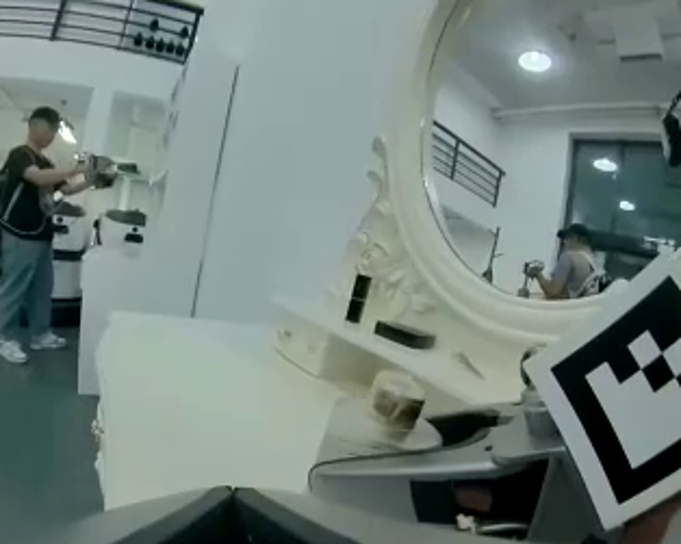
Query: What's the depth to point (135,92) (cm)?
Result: 274.1
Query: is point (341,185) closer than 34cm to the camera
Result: no
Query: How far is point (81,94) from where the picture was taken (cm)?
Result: 257.5
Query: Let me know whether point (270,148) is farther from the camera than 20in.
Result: yes
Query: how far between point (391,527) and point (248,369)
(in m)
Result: 0.393
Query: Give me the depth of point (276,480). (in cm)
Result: 22.2
